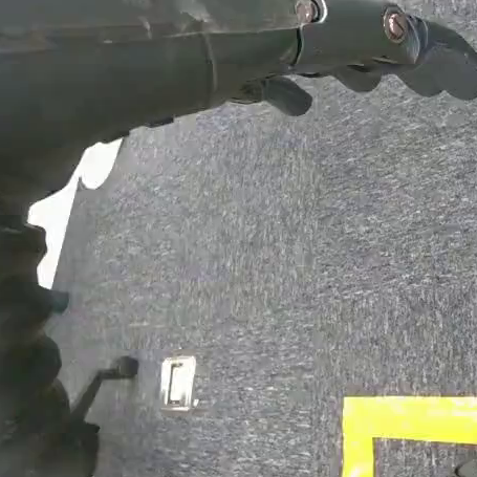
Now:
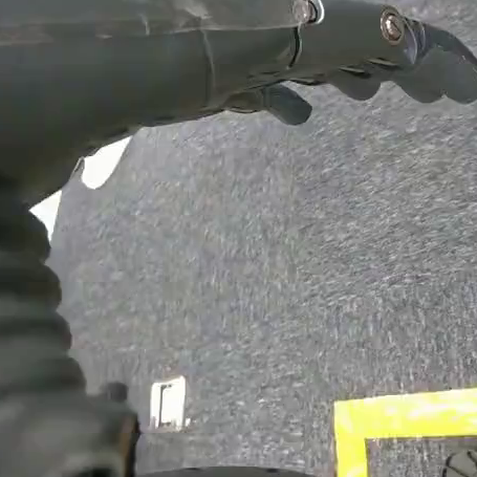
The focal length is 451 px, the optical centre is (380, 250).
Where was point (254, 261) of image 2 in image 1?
[271, 247]
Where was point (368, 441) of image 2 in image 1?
[376, 440]
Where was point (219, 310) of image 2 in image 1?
[233, 294]
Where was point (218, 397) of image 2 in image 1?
[227, 381]
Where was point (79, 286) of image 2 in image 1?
[96, 257]
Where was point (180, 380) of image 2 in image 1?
[191, 359]
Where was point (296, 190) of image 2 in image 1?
[318, 177]
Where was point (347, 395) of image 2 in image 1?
[357, 392]
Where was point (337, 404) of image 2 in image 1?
[346, 399]
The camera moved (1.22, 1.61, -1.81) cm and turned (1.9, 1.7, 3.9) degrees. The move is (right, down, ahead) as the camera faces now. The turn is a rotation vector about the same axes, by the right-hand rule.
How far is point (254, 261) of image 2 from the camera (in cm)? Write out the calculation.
Match in image 1: (271, 247)
Lens distortion: small
Corrected for the turn = (271, 247) rotated by (-1.9, -1.7, -3.9) degrees = (257, 270)
Shift in y = 270 - 261 = 9 px, too small to triangulate
Estimated depth ~ 87.2 cm
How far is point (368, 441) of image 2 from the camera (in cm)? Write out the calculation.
Match in image 1: (376, 440)
Lens distortion: small
Corrected for the turn = (376, 440) rotated by (-1.9, -1.7, -3.9) degrees = (376, 458)
Shift in y = 458 - 441 = 17 px
Pixels from centre = 458 - 250 = 208 px
Depth = (focal length * move down - pixels from centre * move ahead) / shift = (451 * 1.61 - 208 * (-1.81)) / 17 = (726.11 - (-376.48)) / 17 = 1102.59 / 17 = 64.9 cm
